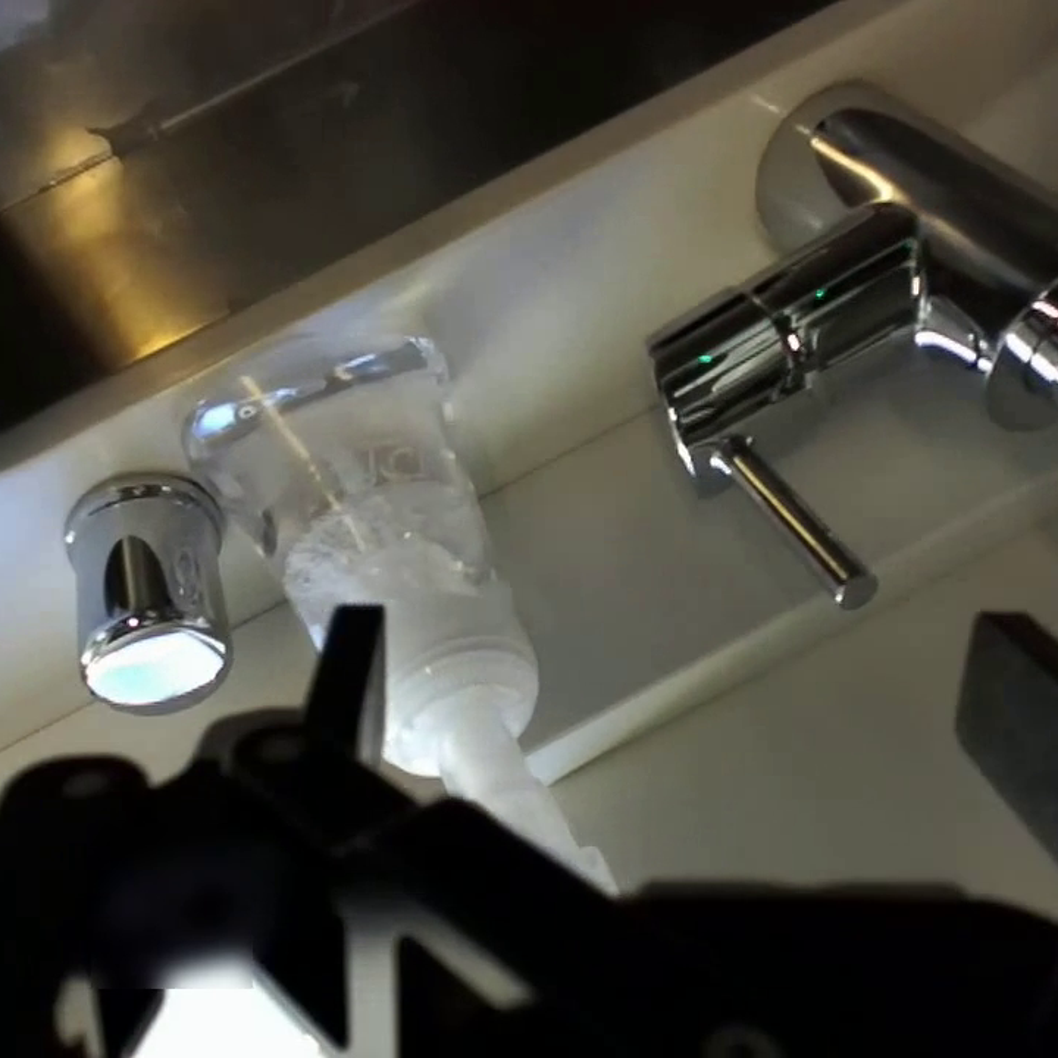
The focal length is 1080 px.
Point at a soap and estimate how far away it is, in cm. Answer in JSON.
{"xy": [406, 485], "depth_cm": 27.7}
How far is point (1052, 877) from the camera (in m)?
0.28
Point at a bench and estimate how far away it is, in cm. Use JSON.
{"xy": [579, 325], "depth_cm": 34.9}
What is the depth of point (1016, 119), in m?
0.36
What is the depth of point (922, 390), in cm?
35.1
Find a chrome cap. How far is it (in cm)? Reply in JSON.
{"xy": [149, 588], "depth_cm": 29.9}
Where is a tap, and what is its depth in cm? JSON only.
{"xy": [933, 250], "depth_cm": 28.1}
